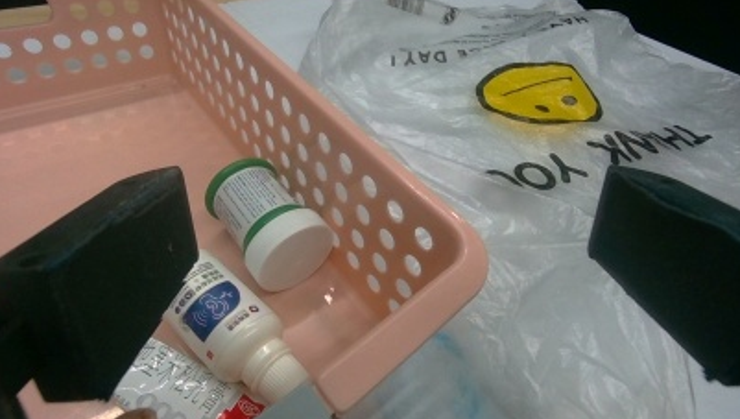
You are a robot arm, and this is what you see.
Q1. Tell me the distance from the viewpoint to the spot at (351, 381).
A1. 91 mm.

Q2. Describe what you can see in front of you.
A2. A pink plastic basket with round holes in its sides holds a white container with green bands, a white bottle with a blue label, and a silver package with some red on it. To the right of the basket lies a crumpled white plastic bag printed with black lettering and a yellow face. Two black gripper jaws reach in from the left and right edges of the view.

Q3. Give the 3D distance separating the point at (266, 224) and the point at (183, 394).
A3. 70 mm.

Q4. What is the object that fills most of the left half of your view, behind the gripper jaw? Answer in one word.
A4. Basket

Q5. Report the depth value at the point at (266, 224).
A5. 170 mm.

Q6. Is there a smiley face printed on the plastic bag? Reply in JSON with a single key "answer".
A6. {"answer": "yes"}

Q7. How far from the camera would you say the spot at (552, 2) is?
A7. 487 mm.

